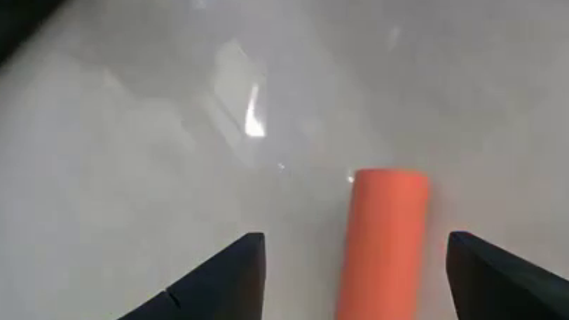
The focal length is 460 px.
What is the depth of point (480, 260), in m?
0.090
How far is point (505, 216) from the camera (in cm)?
18.4
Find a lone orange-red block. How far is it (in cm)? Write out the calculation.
Location: (384, 253)
Edges: (344, 248), (422, 259)
Span in the image = √((422 - 344)² + (259 - 248)²) = 79 px
Physical span ≈ 3.0 cm
Distance from the camera = focal length · physical span / span in the image = 460 · 3.0 / 79 = 17.5 cm
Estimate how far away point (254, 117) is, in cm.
23.8
